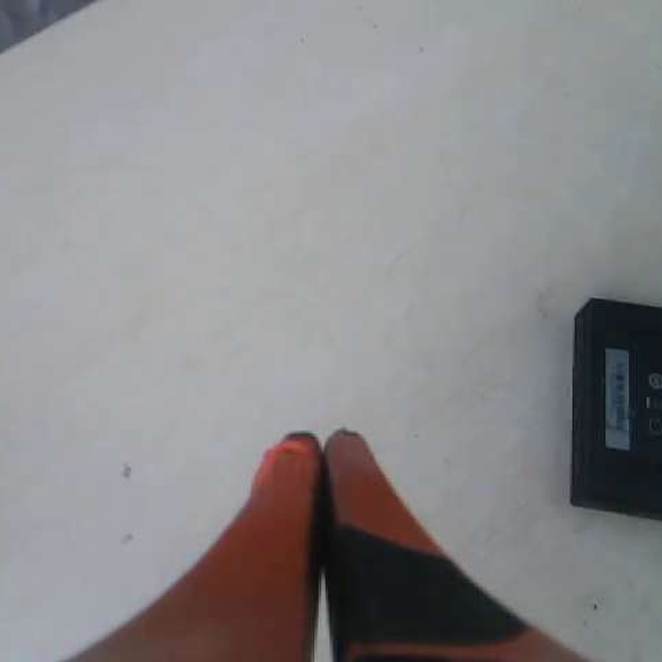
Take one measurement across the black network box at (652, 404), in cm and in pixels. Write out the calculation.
Actual size ≈ 8.5 cm
Endpoints: (650, 517), (654, 308)
Size in pixels = √((654 − 650)² + (517 − 308)²) = 209 px
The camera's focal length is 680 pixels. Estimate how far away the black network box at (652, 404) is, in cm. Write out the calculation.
Distance = focal length × actual size / size in pixels = 680 × 8.5 / 209 = 27.7 cm
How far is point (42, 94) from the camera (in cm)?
37.2
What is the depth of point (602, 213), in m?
0.33
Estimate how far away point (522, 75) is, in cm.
36.5
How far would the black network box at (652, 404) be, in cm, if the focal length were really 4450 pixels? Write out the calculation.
Distance = focal length × actual size / size in pixels = 4450 × 8.5 / 209 = 181.0 cm
